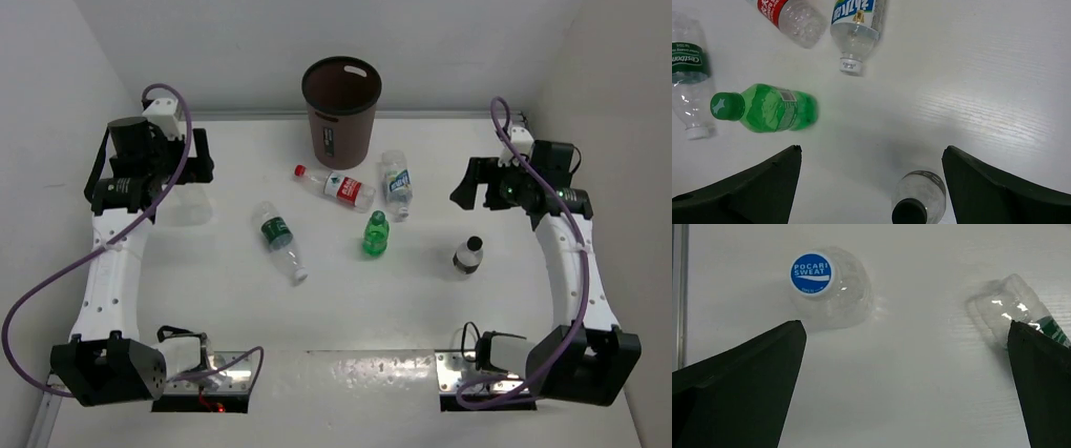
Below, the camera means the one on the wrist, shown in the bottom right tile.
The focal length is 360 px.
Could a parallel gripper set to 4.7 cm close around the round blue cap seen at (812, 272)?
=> Yes
